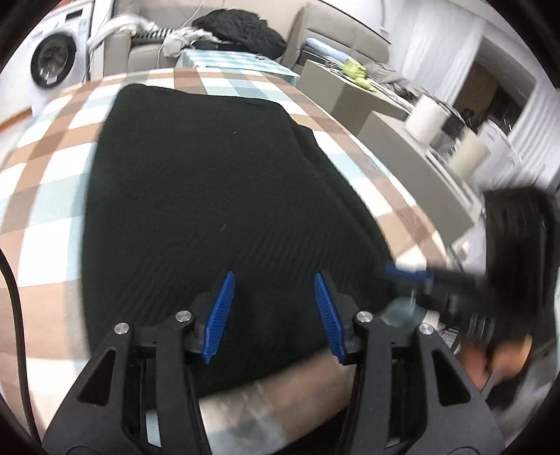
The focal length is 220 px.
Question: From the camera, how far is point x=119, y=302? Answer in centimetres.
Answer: 11.2 cm

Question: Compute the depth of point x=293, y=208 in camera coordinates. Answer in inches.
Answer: 8.0 in

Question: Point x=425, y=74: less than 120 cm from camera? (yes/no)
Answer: no

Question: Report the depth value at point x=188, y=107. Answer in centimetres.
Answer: 27.3 cm

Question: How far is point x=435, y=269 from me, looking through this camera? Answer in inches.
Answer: 6.0 in

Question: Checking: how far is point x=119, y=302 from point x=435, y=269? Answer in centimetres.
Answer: 25.4 cm

